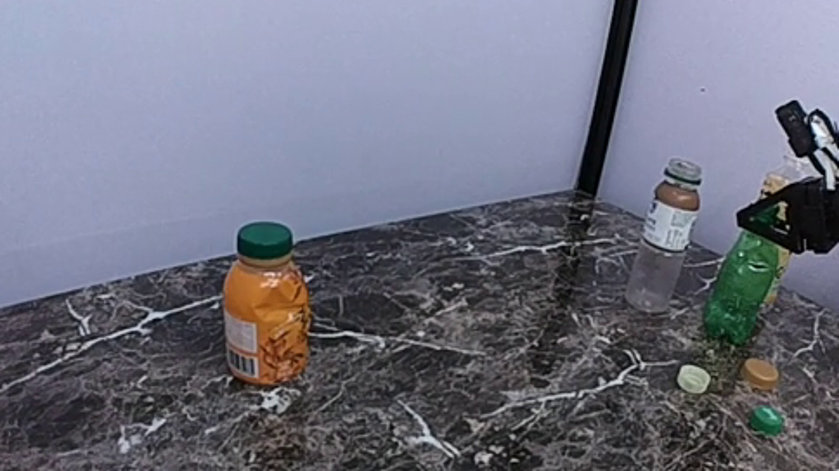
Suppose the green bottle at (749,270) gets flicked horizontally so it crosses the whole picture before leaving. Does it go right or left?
left
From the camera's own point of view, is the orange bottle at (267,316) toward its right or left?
left
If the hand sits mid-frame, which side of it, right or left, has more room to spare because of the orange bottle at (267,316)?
right
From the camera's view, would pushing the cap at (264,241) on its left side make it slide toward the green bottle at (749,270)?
yes
